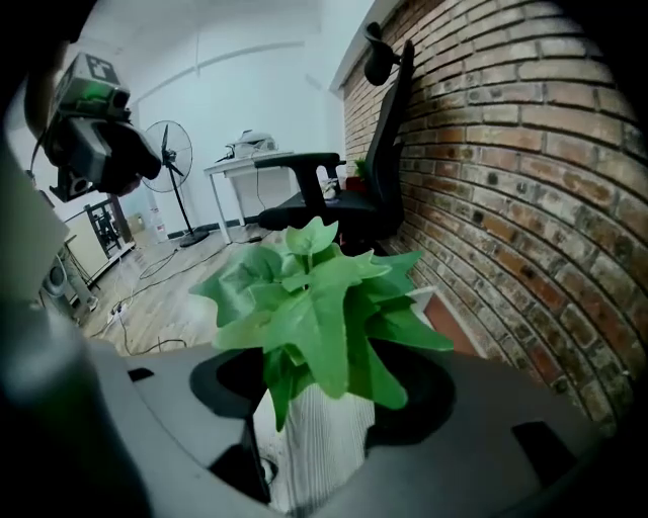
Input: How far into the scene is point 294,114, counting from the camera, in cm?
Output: 126.9 centimetres.
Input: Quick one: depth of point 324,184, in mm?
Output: 776 millimetres.
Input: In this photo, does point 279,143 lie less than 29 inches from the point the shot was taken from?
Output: No.
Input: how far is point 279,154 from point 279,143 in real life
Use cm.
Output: 55.8 centimetres.
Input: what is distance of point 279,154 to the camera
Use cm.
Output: 106.5 centimetres.
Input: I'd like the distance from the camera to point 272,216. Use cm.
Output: 54.5 centimetres.
